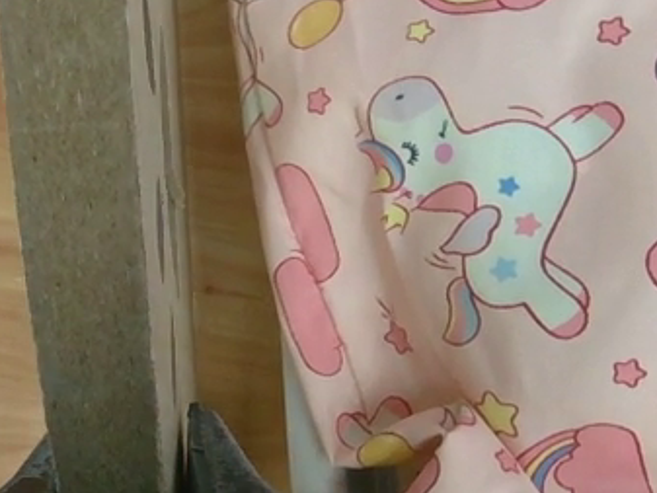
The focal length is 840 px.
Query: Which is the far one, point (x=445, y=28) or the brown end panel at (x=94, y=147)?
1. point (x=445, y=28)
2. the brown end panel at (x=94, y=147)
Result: 1
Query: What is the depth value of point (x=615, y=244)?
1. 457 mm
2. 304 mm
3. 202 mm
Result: 3
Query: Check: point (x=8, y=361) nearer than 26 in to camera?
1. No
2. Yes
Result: 2
